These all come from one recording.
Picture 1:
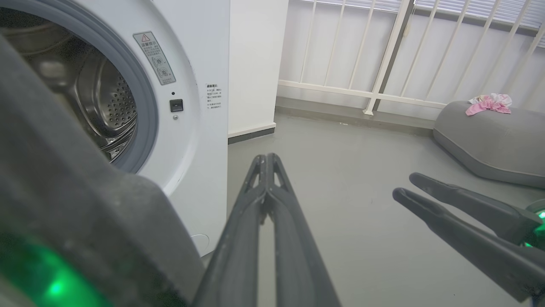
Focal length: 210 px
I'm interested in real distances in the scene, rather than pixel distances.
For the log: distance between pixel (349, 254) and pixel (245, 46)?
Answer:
About 0.94 meters.
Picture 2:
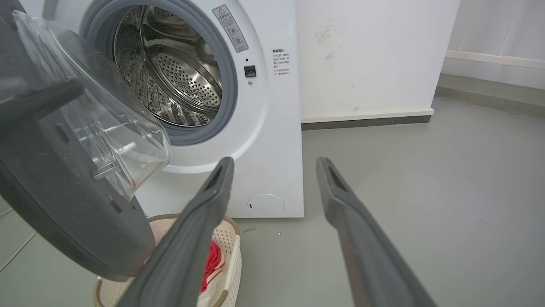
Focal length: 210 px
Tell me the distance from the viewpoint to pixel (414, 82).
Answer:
About 0.95 meters.
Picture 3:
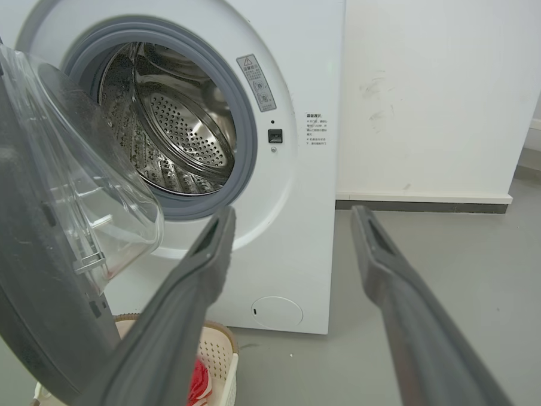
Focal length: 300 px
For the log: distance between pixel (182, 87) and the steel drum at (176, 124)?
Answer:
About 0.11 meters.
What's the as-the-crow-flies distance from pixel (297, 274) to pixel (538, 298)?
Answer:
About 0.67 meters.
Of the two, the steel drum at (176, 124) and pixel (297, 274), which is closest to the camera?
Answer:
Pixel (297, 274).
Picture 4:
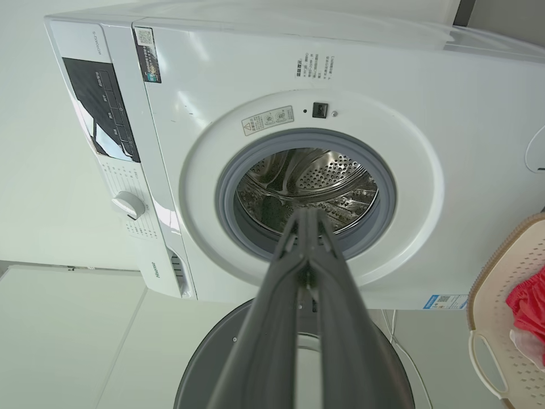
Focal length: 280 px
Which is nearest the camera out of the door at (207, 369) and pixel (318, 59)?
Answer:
Pixel (318, 59).
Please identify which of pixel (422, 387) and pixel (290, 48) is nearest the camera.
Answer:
Pixel (290, 48).
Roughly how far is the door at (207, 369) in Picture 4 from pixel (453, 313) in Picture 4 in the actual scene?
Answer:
About 0.72 meters.
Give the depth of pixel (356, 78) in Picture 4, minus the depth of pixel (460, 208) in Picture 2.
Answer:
-0.29 meters.
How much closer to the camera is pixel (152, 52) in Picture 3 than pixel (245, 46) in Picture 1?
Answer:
0.17 meters.
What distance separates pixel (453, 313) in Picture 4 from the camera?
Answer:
About 0.81 meters.
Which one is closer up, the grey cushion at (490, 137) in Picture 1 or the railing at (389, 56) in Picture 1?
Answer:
The grey cushion.
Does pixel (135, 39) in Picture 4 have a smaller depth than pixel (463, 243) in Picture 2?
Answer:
Yes.
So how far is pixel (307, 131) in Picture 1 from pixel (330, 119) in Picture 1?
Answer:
About 0.33 meters.
